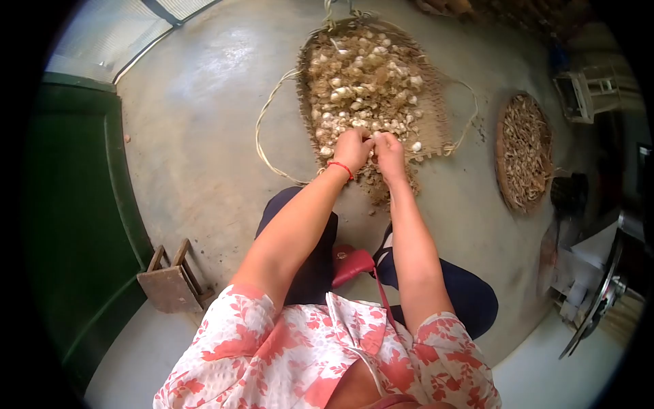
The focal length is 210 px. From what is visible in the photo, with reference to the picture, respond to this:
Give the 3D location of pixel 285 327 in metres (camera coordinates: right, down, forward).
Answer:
(-0.063, 0.151, 0.215)

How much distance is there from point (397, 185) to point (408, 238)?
0.107m

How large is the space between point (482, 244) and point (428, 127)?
1.980ft

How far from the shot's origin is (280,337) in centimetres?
19.3

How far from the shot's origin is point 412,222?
38.4cm

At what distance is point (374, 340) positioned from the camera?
0.711ft

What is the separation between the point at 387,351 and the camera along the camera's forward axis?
205mm

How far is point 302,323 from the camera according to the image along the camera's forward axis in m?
0.241

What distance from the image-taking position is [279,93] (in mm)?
525

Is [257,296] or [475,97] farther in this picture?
[475,97]

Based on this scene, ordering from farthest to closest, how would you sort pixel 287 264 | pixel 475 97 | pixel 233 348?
pixel 475 97, pixel 287 264, pixel 233 348

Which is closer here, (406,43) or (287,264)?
(287,264)

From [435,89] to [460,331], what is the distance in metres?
0.589

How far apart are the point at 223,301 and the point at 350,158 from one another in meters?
0.305

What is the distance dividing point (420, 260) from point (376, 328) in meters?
0.161

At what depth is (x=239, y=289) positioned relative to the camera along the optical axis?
213 mm

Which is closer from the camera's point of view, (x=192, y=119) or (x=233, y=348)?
(x=233, y=348)

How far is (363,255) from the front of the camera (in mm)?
474

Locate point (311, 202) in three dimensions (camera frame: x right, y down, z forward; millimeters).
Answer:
(-41, 0, 324)

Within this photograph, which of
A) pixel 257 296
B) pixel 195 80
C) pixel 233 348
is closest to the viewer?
pixel 233 348

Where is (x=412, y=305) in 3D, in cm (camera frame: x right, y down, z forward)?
(12.5, 17.3, 30.6)

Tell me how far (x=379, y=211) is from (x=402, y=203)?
25.8 centimetres

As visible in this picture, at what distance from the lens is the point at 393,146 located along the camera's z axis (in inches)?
16.54
